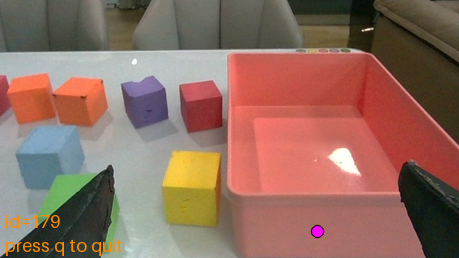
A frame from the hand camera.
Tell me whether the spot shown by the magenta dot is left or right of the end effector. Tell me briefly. Confirmed: right.
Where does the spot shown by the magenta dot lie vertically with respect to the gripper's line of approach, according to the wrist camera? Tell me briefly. That's 0.211 m down, gripper frame.
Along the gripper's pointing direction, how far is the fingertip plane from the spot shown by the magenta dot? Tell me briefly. Close to 0.147 m.
